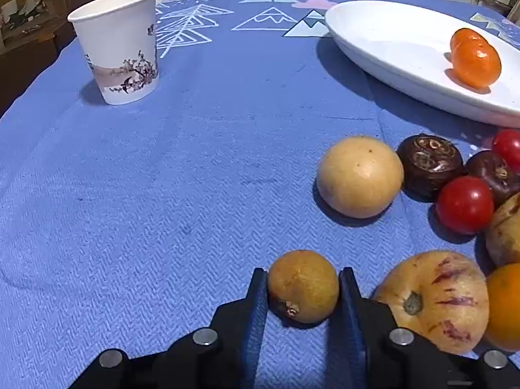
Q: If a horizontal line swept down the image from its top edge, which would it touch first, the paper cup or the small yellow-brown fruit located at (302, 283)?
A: The paper cup.
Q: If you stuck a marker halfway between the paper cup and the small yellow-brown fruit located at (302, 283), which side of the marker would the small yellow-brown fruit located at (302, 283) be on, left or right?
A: Right.
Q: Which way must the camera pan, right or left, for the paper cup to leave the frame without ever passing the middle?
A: Right.
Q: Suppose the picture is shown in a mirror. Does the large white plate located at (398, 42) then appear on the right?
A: No.
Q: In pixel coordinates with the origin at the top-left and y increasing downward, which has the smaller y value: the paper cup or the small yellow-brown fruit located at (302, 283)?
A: The paper cup.
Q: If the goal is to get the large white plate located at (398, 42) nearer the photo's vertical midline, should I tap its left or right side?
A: Right.
